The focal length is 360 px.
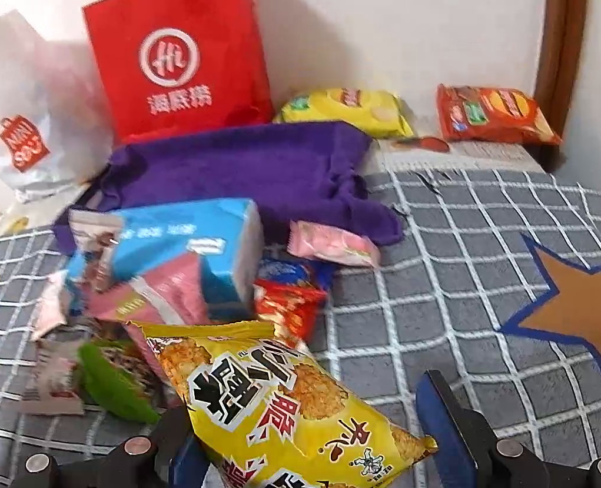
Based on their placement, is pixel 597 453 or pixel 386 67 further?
pixel 386 67

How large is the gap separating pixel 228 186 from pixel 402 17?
14.45 inches

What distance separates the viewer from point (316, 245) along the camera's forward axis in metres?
0.273

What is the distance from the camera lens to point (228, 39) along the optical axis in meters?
0.397

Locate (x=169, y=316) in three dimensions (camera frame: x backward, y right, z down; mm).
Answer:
(-195, -75, 40)

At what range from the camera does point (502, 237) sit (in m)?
0.305

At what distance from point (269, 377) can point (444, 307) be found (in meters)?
0.200

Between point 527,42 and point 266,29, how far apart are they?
423 millimetres

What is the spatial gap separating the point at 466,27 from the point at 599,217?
0.348 m

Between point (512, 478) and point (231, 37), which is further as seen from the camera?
point (231, 37)

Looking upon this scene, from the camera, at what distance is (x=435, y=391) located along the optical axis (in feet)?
0.296

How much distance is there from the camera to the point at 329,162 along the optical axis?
1.386 ft

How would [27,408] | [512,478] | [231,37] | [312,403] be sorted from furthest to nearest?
[231,37], [27,408], [312,403], [512,478]

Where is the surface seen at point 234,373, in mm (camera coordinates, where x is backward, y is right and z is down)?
(-89, -17, 33)

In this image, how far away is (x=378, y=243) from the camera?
12.37 inches

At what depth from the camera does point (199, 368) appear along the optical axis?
0.294 ft

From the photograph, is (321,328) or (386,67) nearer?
(321,328)

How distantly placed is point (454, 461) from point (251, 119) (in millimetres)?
474

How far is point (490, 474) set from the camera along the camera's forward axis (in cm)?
5.9

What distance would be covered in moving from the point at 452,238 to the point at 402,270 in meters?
0.066

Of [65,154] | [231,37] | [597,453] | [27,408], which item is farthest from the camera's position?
[65,154]

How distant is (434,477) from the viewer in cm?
15.9

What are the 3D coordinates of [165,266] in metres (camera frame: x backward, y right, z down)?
(-0.221, -0.087, 0.013)
